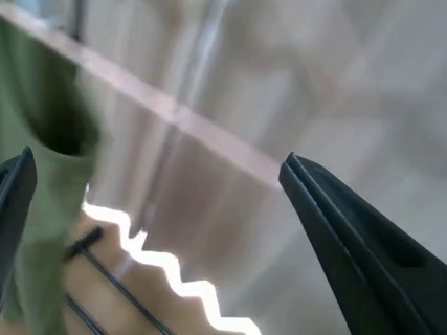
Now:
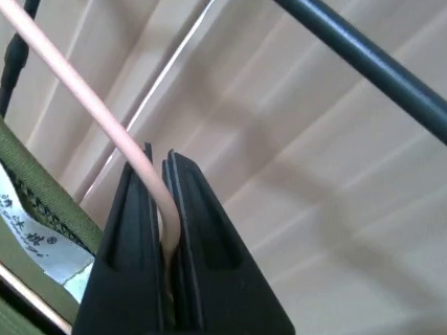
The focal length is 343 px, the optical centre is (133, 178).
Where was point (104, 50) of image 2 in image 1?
[160, 39]
